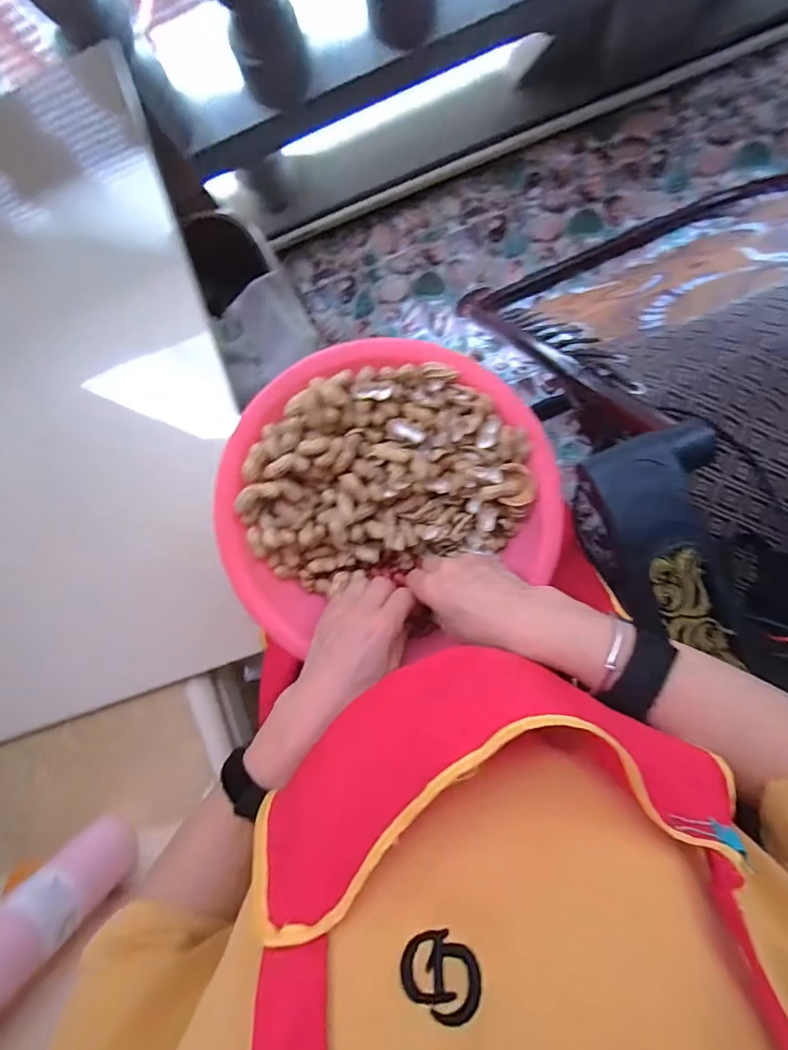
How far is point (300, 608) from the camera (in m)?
0.34
